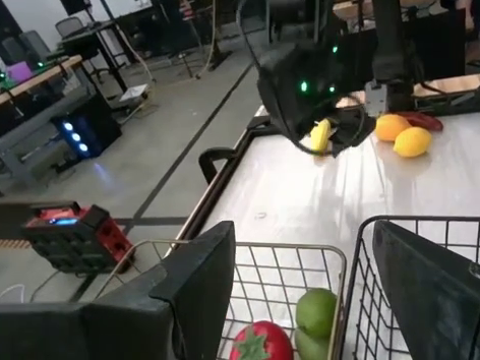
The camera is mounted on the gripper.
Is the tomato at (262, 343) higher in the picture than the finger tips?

no

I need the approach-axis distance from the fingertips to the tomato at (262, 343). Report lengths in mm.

162 millimeters

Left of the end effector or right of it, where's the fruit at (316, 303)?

right

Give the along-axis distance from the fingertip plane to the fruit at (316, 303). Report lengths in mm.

184 millimeters

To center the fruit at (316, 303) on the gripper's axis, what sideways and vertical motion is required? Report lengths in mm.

right by 34 millimeters and down by 184 millimeters

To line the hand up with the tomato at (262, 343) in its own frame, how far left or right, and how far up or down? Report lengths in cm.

left by 2.2 centimeters and down by 21.6 centimeters

